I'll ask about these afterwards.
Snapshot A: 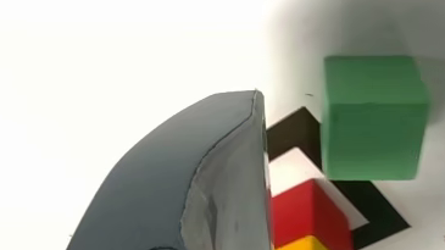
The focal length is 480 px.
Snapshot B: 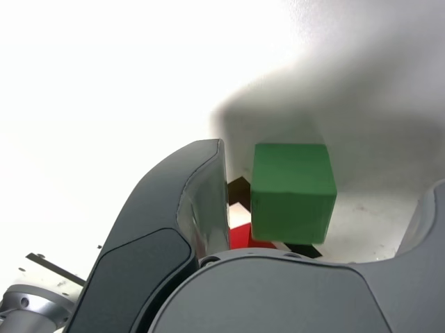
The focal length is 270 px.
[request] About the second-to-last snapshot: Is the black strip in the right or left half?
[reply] right
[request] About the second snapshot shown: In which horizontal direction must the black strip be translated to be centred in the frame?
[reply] right
